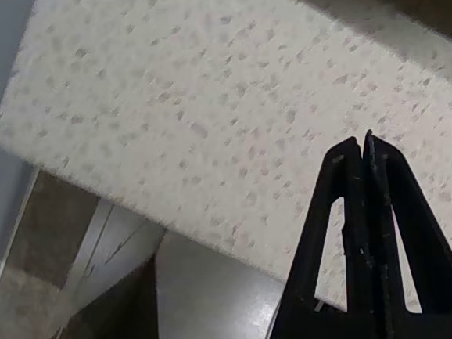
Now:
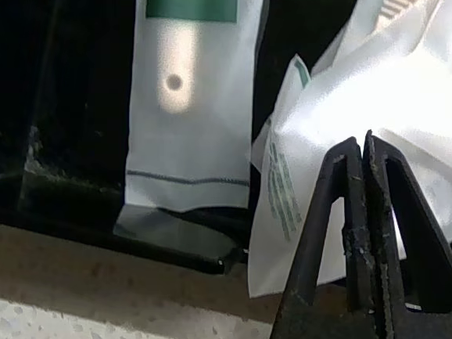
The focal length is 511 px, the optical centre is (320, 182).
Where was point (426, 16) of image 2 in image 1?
out of view
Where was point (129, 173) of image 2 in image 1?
out of view
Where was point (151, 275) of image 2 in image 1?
out of view
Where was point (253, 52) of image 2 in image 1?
out of view
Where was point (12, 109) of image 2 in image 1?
out of view
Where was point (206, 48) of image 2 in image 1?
out of view
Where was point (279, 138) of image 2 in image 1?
out of view
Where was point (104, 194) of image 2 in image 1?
out of view
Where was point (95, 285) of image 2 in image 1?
out of view
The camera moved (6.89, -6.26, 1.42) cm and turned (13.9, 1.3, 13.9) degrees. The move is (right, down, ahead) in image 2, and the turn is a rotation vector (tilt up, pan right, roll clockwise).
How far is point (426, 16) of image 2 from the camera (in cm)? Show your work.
Same point in image 1: out of view, so can't triangulate
Depth by eye ~ 14.7 cm
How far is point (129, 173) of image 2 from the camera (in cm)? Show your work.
Same point in image 1: out of view, so can't triangulate
Depth by eye ~ 16.1 cm
